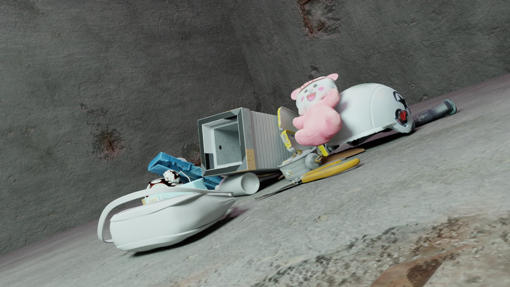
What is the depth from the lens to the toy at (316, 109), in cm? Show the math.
Opposite edges: (317, 78), (317, 146)
Physical span parallel to the image plane ≈ 17.2 cm
Span in the image = 146 - 78 = 68 px
Focal length ≈ 370 px
Distance = focal length · physical span / span in the image = 370 · 17.2 / 68 = 93.6 cm
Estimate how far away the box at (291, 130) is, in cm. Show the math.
Opposite edges: (282, 106), (325, 156)
Physical span parallel to the image plane ≈ 17.9 cm
Span in the image = √((325 - 282)² + (156 - 106)²) = 66 px
Distance = focal length · physical span / span in the image = 370 · 17.9 / 66 = 100.3 cm
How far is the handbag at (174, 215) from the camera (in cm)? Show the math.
Opposite edges: (97, 231), (235, 199)
Physical span parallel to the image plane ≈ 25.6 cm
Span in the image = √((235 - 97)² + (231 - 199)²) = 142 px
Distance = focal length · physical span / span in the image = 370 · 25.6 / 142 = 66.7 cm
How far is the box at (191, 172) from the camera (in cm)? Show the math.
Opposite edges: (152, 159), (218, 184)
Physical span parallel to the image plane ≈ 20.6 cm
Span in the image = √((218 - 152)² + (184 - 159)²) = 71 px
Distance = focal length · physical span / span in the image = 370 · 20.6 / 71 = 107.4 cm
